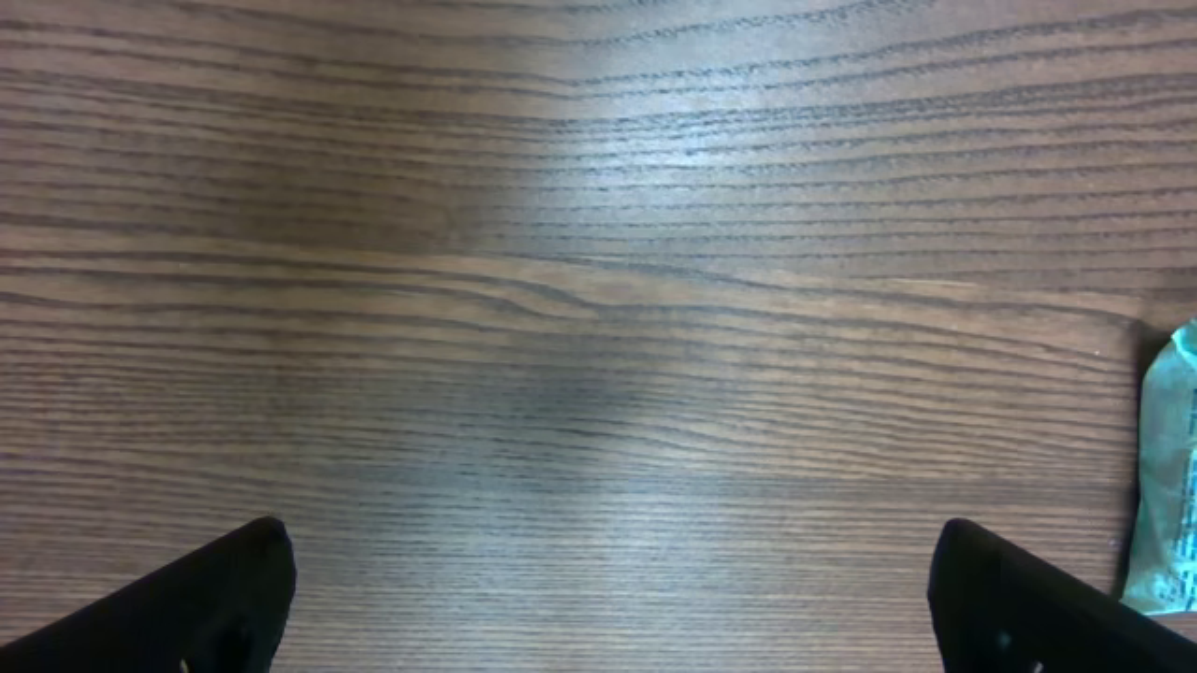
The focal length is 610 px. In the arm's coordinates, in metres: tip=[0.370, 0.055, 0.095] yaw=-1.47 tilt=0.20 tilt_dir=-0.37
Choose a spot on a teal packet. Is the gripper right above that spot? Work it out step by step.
Teal packet: pixel (1162, 576)
Spot straight below the gripper: (568, 353)
Offset right in the picture ≈ 0.243 m
Offset up in the picture ≈ -0.101 m
Picture right, in the arm's axes = (cos(yaw), sin(yaw)) = (cos(-1.47), sin(-1.47)) = (0.101, -0.995)
Picture up, in the arm's axes = (-sin(yaw), cos(yaw)) = (0.995, 0.101)
Move = offset right * picture right + offset up * picture up = 0.243 * (0.101, -0.995) + (-0.101) * (0.995, 0.101) = (-0.076, -0.252) m
Goal = tip + move = (0.370, 0.055) + (-0.076, -0.252) = (0.294, -0.197) m
Length of the move = sqrt((-0.076)^2 + (-0.252)^2) = 0.263 m
Lined up (within 0.02 m)? 0.263 >= 0.02, so no
